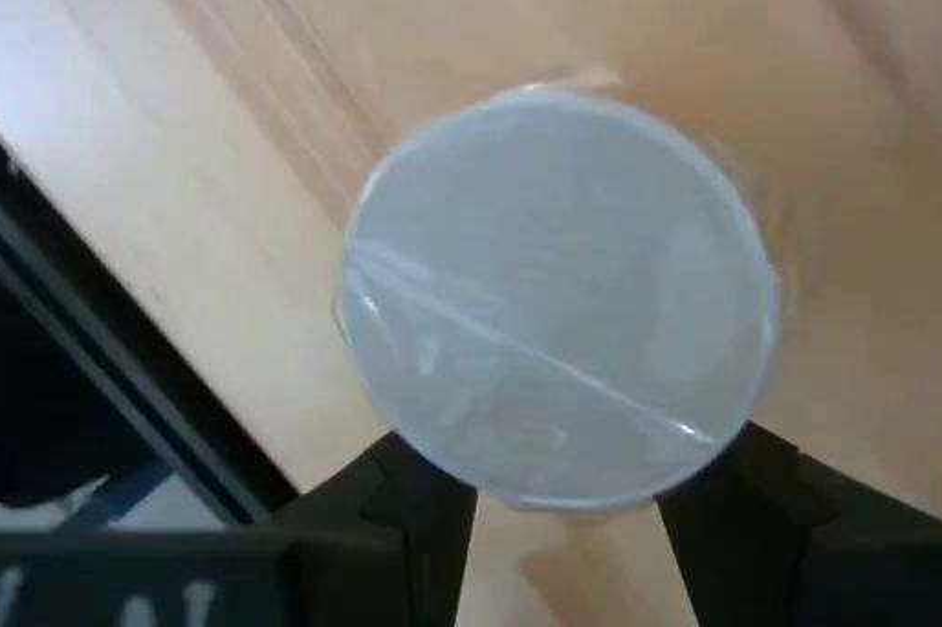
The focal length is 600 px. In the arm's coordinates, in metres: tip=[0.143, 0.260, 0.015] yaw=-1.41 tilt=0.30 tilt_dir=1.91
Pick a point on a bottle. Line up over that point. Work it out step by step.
Bottle: pixel (556, 297)
Spot straight below the gripper: (585, 367)
Offset right in the picture ≈ 0.005 m, ignoring height (the point only appears left of the landing spot because of the viewpoint)
Offset up in the picture ≈ 0.038 m
Picture right, in the arm's axes = (cos(yaw), sin(yaw)) = (cos(-1.41), sin(-1.41)) = (0.160, -0.987)
Picture up, in the arm's axes = (-sin(yaw), cos(yaw)) = (0.987, 0.160)
Move = offset right × picture right + offset up × picture up = 0.005 × (0.160, -0.987) + 0.038 × (0.987, 0.160) = (0.038, 0.001) m
Target = tip + move = (0.143, 0.260) + (0.038, 0.001) = (0.181, 0.261) m
Distance to move = √(0.038² + 0.001²) = 0.038 m
Already lined up (within 0.02 m)? 0.038 ≥ 0.02, so no
